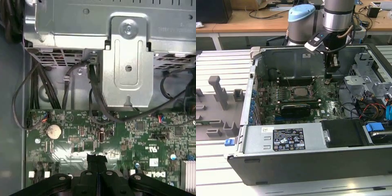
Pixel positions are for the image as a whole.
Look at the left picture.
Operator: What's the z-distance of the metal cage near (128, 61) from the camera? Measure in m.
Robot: 0.156 metres
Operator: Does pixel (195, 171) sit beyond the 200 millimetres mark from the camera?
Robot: Yes
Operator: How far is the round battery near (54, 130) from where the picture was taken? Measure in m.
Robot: 0.222 metres
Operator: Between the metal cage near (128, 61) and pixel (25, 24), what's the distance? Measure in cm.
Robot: 10.2 centimetres
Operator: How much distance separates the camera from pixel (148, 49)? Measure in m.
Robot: 0.164 metres
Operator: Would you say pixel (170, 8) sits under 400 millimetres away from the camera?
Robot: Yes
